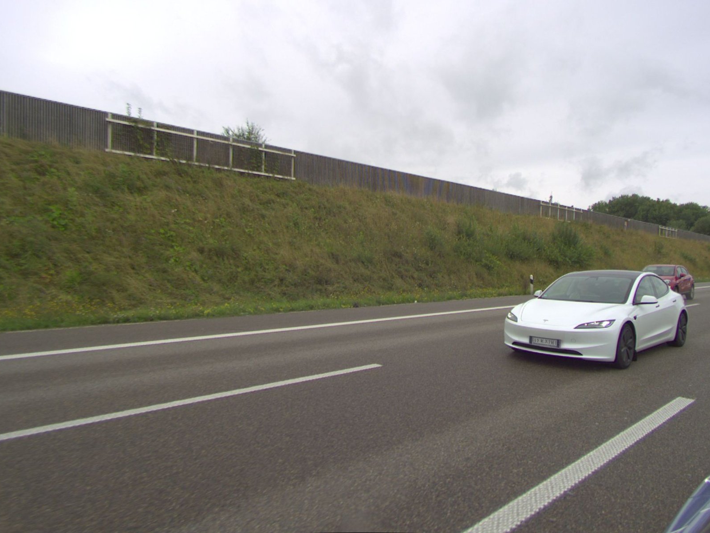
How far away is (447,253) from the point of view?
27.6 meters

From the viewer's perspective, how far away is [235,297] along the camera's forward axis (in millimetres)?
15949

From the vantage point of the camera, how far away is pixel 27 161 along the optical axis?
17.7 meters

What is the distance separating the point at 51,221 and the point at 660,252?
65.9m

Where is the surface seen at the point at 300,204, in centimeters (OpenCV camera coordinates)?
(-302, -337, 2468)

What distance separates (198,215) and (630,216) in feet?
219

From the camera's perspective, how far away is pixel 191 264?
16.9 m

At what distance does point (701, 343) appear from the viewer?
27.5ft

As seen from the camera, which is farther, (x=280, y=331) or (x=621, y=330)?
(x=280, y=331)

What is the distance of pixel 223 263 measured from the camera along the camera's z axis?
17407 millimetres

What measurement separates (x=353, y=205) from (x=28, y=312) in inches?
763

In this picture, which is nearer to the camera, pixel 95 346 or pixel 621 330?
pixel 621 330

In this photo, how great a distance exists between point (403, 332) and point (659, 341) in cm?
462

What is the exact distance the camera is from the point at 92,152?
20.0 m

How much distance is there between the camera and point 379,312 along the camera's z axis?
43.1ft

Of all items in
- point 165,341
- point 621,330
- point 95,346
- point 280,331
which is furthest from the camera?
point 280,331

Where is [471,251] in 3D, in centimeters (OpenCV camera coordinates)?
(775, -95, 2898)

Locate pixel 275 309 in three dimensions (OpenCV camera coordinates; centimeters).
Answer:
(-259, 135, 1447)

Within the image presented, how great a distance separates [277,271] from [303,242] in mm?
3133

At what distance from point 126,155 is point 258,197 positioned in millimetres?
6515

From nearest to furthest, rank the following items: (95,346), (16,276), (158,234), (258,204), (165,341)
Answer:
1. (95,346)
2. (165,341)
3. (16,276)
4. (158,234)
5. (258,204)

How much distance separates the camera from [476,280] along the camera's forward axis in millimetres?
25318

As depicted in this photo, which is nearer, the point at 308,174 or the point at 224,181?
the point at 224,181
